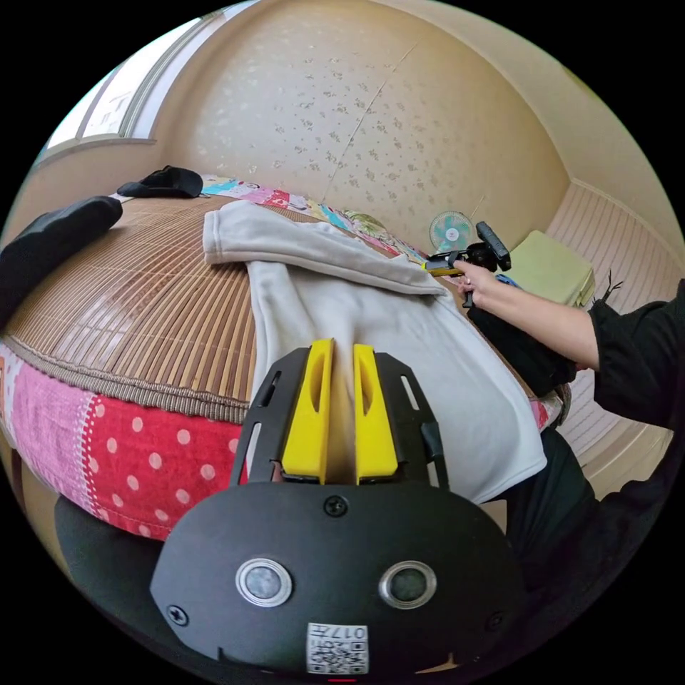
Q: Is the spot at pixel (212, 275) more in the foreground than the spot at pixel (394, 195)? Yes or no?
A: yes
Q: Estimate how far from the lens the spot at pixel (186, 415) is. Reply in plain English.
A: Estimated at 3.3 in.
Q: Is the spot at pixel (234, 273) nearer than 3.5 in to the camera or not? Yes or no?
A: no
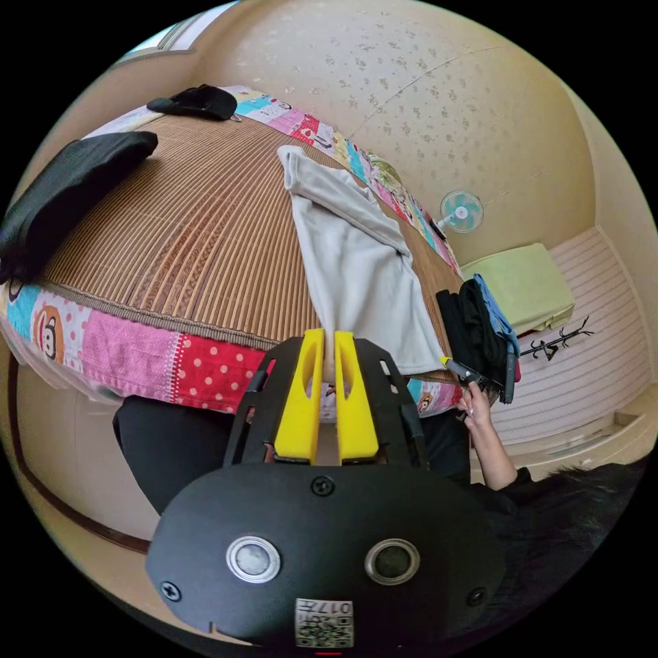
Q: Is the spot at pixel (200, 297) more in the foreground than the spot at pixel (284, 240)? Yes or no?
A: yes
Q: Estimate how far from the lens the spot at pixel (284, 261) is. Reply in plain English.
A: Estimated at 11.4 in.
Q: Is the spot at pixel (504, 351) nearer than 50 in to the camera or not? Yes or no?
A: yes
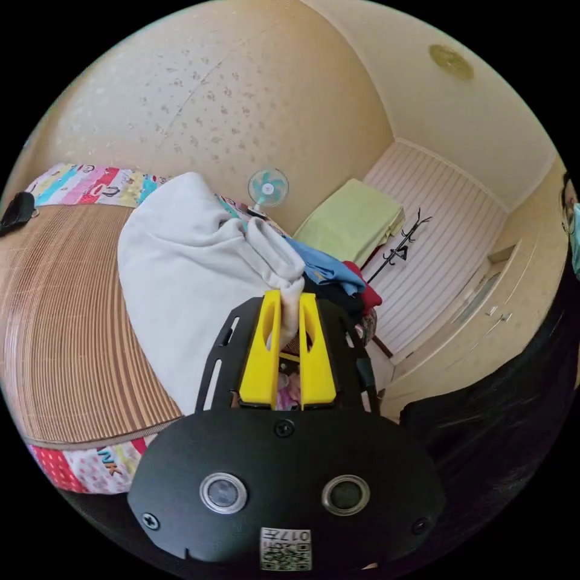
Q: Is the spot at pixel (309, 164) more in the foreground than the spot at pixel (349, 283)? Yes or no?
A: no
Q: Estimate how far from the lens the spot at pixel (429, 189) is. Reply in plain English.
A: Estimated at 77.2 in.
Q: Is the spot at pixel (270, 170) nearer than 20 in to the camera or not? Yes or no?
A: no
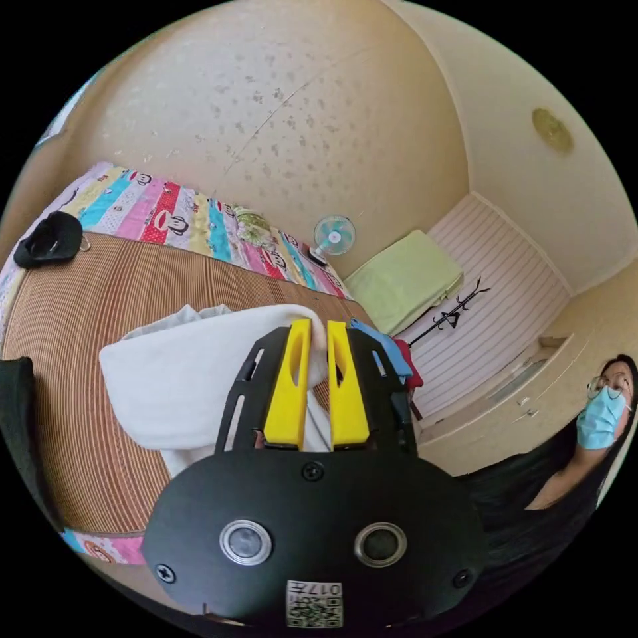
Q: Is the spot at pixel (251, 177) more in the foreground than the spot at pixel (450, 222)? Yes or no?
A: yes
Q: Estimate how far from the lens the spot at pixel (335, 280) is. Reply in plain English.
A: Estimated at 69.4 in.
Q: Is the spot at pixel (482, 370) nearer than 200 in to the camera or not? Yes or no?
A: yes
